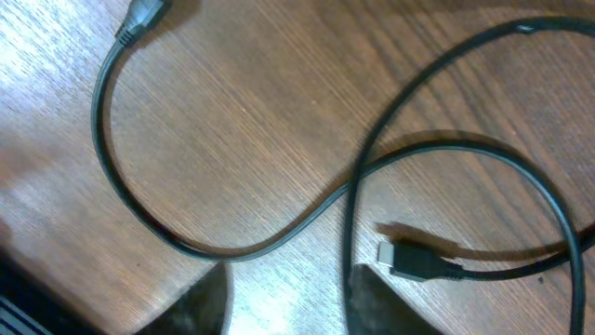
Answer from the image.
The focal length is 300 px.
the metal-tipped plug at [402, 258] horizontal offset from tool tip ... 6.6 cm to the right
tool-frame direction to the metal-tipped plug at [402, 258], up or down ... down
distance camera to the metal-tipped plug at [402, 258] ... 18.5 cm
